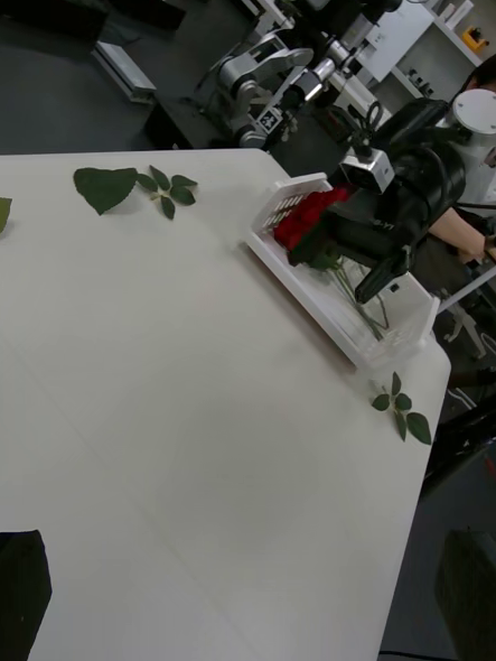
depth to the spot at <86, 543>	35.4 cm
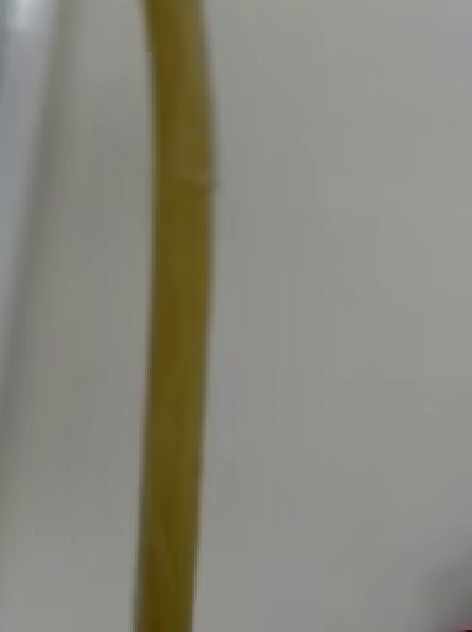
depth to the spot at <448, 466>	36.7 cm
